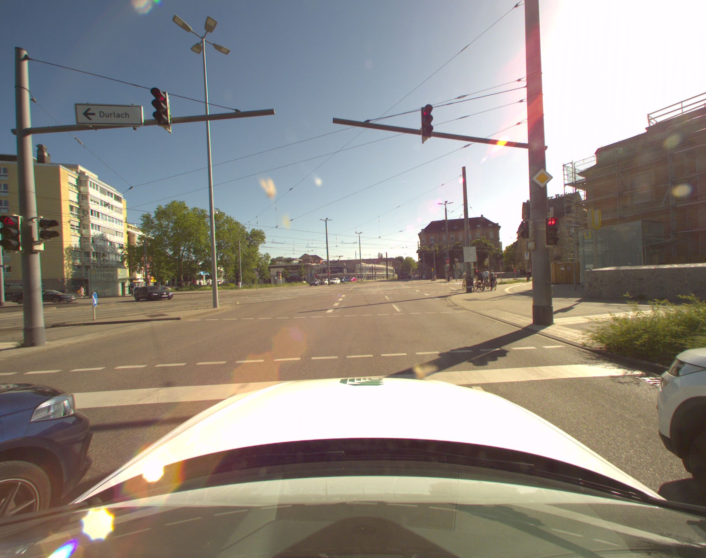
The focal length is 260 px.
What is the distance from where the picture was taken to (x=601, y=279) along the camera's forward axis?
12.6m

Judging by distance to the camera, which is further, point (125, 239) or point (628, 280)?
point (125, 239)

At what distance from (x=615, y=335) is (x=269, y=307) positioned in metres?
14.0

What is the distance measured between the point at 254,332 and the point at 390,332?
13.0 feet

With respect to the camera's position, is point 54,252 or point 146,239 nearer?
point 54,252

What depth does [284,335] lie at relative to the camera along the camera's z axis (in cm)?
722

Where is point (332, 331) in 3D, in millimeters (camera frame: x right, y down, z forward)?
(-750, 1553, 7681)

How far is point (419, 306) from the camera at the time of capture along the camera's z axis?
13.6 meters

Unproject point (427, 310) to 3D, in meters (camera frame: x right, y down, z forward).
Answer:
(3.15, 1.50, 11.99)

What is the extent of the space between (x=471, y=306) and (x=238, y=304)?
13863 millimetres

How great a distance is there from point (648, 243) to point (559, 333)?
17.0m

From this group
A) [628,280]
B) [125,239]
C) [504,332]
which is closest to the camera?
[504,332]

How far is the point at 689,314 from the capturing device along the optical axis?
4.75 metres

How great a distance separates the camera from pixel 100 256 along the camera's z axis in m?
53.6

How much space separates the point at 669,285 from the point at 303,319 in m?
14.6

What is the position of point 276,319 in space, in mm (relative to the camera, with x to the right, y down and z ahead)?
(-3258, 1639, 10510)

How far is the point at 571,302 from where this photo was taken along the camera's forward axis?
11627 mm

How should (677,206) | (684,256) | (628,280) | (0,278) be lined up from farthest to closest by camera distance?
(0,278), (677,206), (684,256), (628,280)

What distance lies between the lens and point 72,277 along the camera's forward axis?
4784 cm

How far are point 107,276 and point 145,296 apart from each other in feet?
66.9

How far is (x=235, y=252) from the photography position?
6558cm

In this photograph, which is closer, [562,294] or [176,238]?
[562,294]

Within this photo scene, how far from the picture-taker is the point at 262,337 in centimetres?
699
